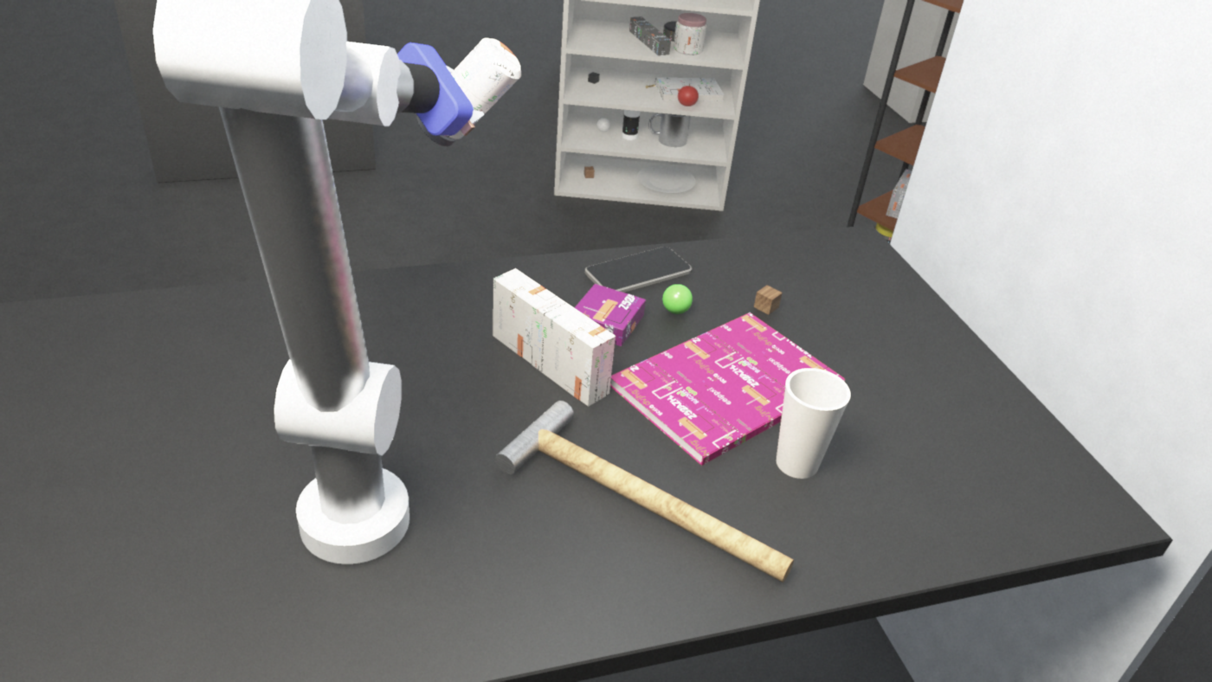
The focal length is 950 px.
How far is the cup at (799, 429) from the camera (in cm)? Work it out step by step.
True size ≈ 12.0 cm
Edges: (782, 470), (826, 371)
Apparent size = sqrt((826 - 782)^2 + (470 - 371)^2) = 108 px
Distance from the camera = focal length * true size / apparent size = 950 * 12.0 / 108 = 105.6 cm
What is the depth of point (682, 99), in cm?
274.2
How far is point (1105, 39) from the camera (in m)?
1.11
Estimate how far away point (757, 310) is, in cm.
131.1
